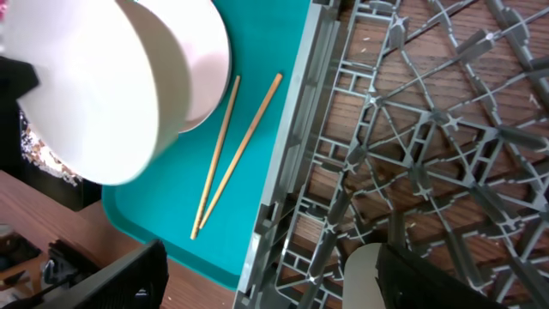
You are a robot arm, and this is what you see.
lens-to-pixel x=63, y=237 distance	0.57m
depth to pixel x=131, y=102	0.16m
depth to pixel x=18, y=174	0.54m
